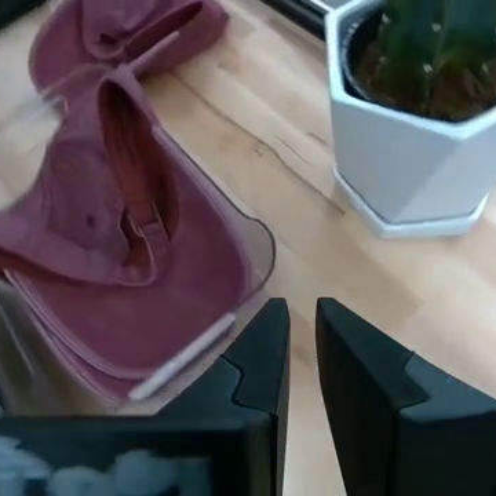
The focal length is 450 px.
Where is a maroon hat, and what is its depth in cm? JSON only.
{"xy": [113, 245], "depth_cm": 34.8}
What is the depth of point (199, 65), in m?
0.491
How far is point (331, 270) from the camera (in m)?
0.359
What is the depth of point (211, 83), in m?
0.476
